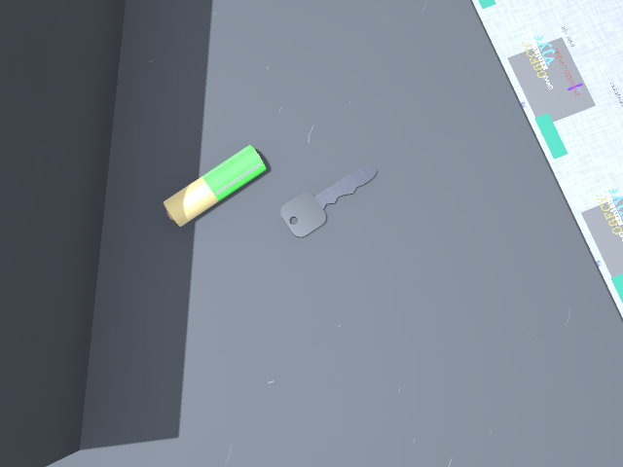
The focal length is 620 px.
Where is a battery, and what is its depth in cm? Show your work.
Position in the image: (214, 186)
Edge pixels: (168, 216), (258, 156)
Apparent size = √((258 − 168)² + (216 − 156)²) = 108 px
Real size ≈ 5.0 cm
Depth = focal length × real size / apparent size = 620 × 5.0 / 108 = 28.7 cm
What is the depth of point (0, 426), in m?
0.21
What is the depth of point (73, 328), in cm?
27.2
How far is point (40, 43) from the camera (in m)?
0.23
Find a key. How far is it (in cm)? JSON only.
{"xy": [315, 205], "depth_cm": 30.1}
